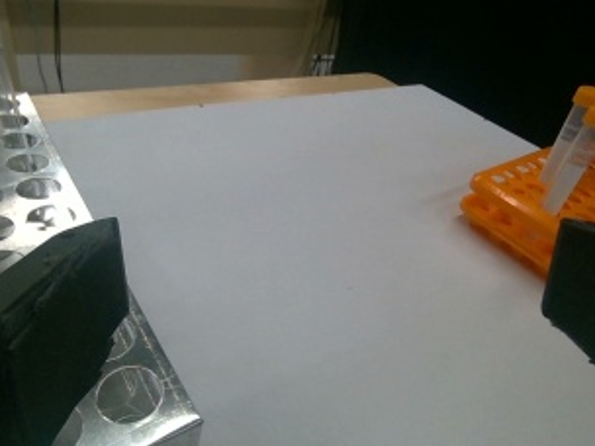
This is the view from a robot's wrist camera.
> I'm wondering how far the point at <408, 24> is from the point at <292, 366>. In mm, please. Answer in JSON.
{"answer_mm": 1457}
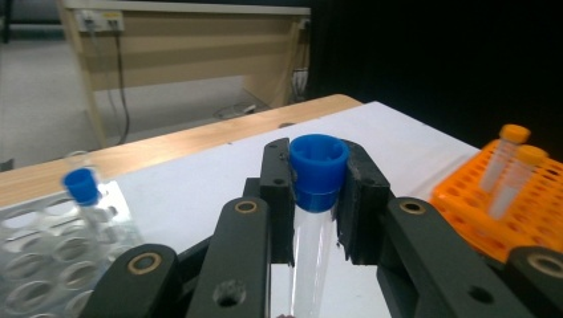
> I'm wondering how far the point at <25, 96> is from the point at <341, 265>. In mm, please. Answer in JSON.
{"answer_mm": 2476}
